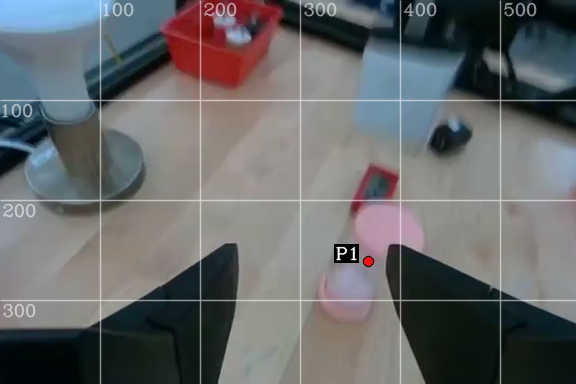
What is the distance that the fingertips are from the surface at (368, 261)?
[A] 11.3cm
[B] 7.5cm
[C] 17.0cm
A
